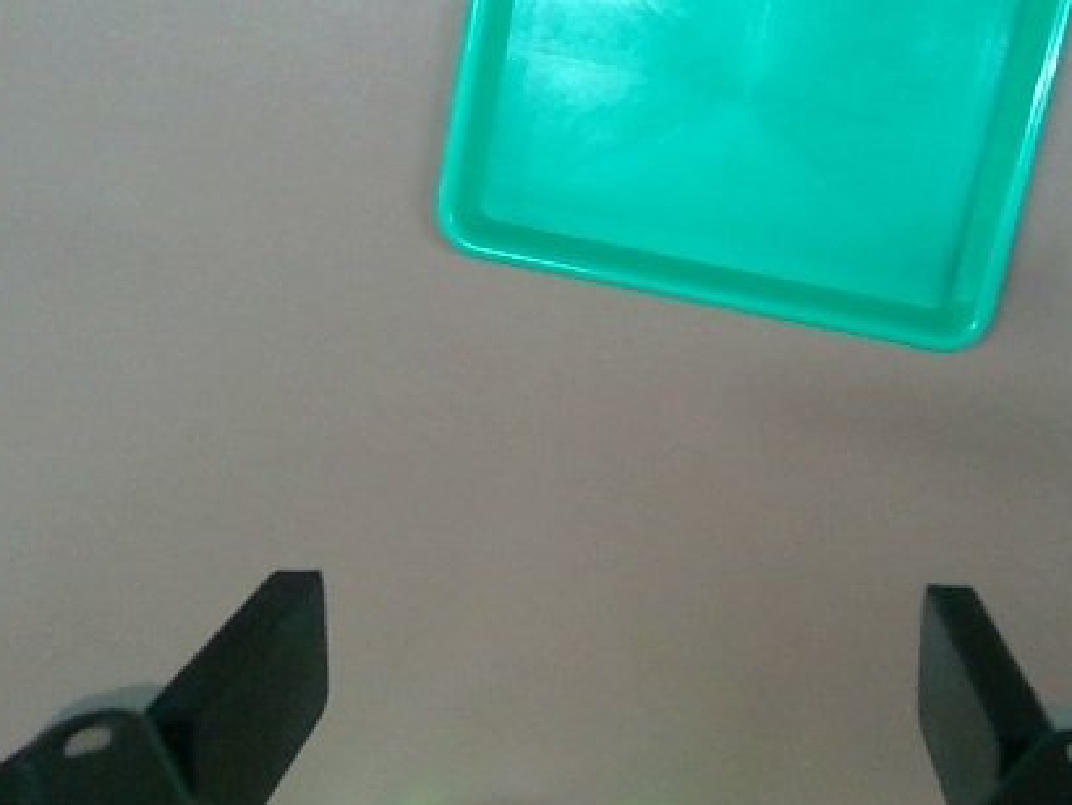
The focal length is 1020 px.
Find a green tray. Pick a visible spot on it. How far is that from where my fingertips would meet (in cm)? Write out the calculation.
Where the fingertips would meet: at (624, 642), depth ≈ 16.4 cm
Green tray: at (759, 84), depth ≈ 60.7 cm
Ahead = object depth - fingertip depth = 60.7 - 16.4 = 44.3 cm
Right of the fingertips ≈ 5.3 cm
Down from the fingertips ≈ -16.7 cm
Distance = √(ahead² + right² + down²) = √(44.3² + 5.3² + (-16.7)²) = 47.6 cm
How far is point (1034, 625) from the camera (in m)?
0.666
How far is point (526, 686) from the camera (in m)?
0.682
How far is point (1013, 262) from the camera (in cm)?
62.4
